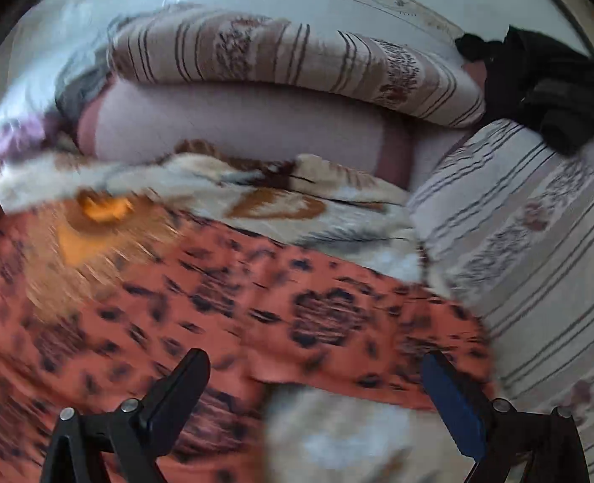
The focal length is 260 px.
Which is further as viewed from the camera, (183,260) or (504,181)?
(504,181)

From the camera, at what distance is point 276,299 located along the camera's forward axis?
0.234 meters

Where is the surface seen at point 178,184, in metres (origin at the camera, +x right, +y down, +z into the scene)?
(-0.181, -0.091, 0.362)

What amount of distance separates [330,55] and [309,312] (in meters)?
0.444

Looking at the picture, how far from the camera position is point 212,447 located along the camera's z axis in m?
0.125

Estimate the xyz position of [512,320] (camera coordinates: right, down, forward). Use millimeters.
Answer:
(282, 93, 240)

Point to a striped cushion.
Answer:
(561, 272)

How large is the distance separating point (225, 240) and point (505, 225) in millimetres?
381

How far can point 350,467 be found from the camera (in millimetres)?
130

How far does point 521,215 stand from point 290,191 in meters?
0.365

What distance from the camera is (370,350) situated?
0.708 ft

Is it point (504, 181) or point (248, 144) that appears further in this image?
point (248, 144)

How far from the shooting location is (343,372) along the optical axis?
0.635ft

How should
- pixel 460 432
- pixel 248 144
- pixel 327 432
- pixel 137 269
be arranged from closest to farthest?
pixel 460 432 → pixel 327 432 → pixel 137 269 → pixel 248 144

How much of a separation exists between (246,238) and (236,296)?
0.272 feet

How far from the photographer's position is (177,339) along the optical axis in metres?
0.180

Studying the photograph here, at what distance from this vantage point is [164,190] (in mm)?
343

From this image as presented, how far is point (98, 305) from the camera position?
0.592 ft
